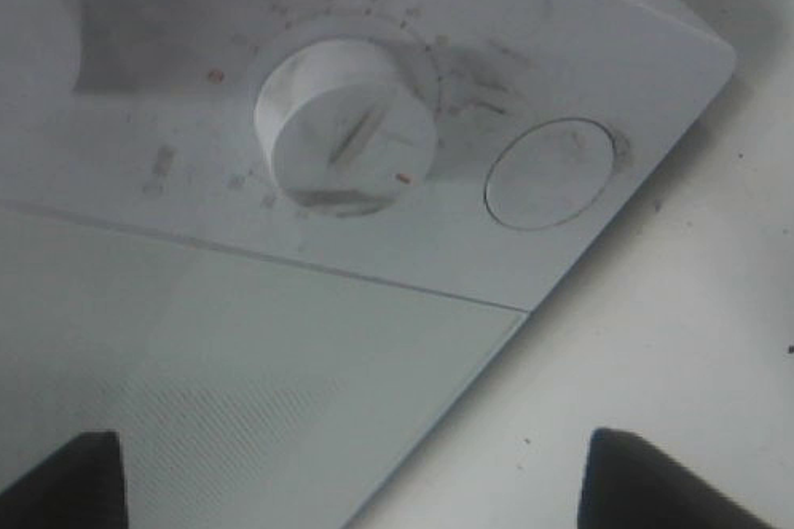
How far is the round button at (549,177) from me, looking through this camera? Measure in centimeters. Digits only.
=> 20.7
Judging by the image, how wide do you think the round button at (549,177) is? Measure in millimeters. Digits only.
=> 34
